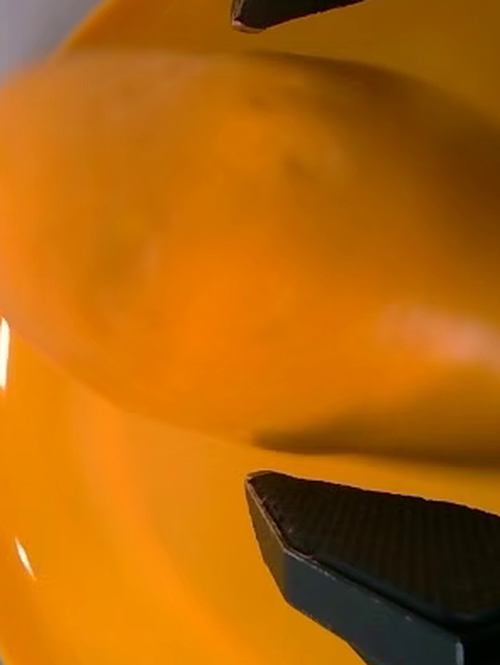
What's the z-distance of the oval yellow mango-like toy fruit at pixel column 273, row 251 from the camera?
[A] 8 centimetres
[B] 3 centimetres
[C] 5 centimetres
[A]

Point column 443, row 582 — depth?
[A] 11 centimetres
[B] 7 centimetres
[B]

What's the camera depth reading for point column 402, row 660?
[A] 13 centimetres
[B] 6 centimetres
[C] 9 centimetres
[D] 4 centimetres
[B]

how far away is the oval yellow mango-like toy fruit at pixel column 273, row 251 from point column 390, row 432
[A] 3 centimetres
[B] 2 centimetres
[A]

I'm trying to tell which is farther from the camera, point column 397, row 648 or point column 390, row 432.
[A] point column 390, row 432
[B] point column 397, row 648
[A]

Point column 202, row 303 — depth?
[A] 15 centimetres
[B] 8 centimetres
[B]

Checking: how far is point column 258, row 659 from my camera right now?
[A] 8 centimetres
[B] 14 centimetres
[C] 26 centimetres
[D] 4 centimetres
[B]

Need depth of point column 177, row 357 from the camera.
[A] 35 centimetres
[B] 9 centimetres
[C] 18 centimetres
[B]

